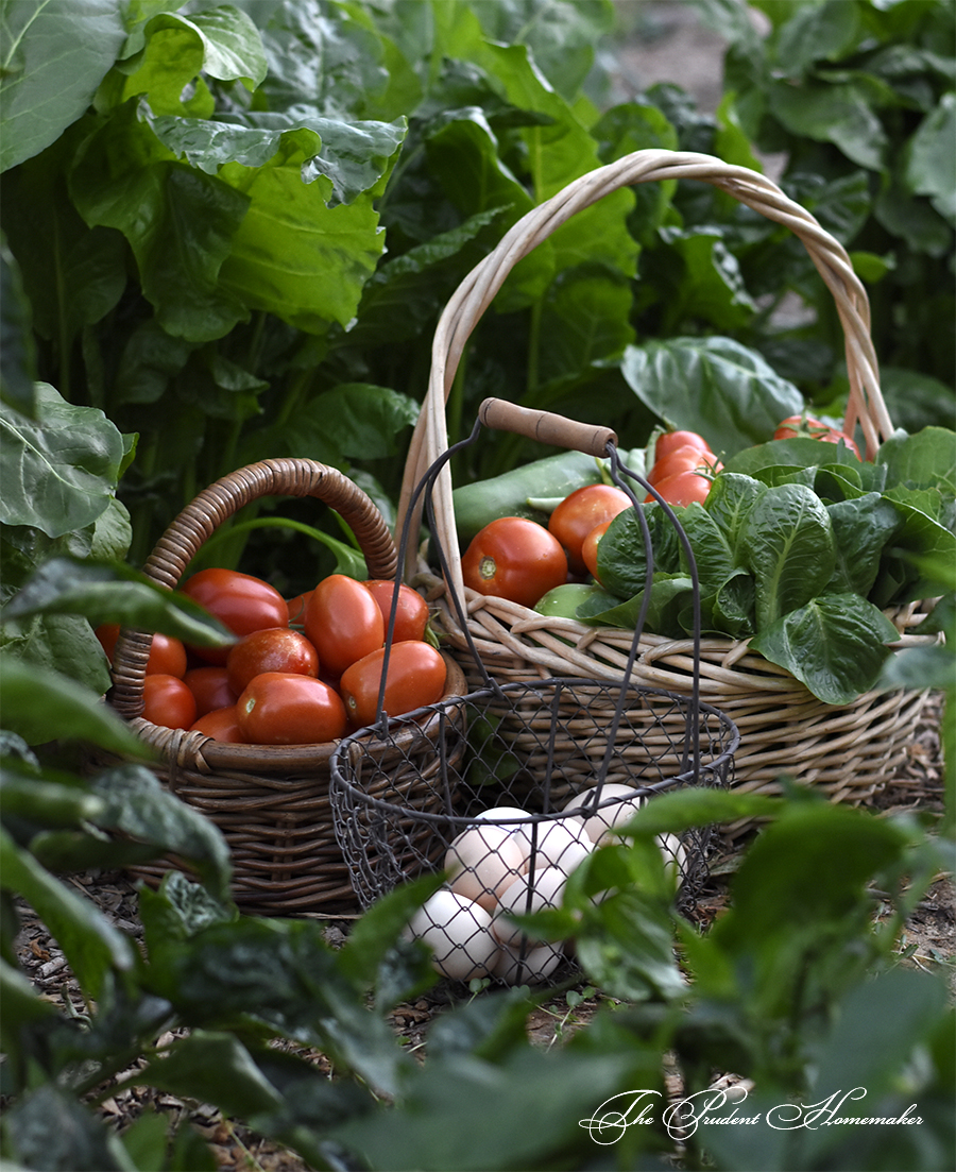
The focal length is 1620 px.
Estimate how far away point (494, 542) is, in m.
1.107
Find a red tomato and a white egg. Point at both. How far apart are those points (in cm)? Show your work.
Red tomato: pixel (289, 710), depth ~ 96.4 cm
White egg: pixel (456, 935), depth ~ 88.3 cm
Offset across the image ~ 15.4 cm
Depth offset = 96.4 - 88.3 = 8.1 cm
Distance = sqrt(offset across the image**2 + depth offset**2) = sqrt(15.4**2 + 8.1**2) = 17.4 cm
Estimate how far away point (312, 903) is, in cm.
97.9
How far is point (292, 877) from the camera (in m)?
0.978
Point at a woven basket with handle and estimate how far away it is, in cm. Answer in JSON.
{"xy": [667, 661], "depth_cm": 99.6}
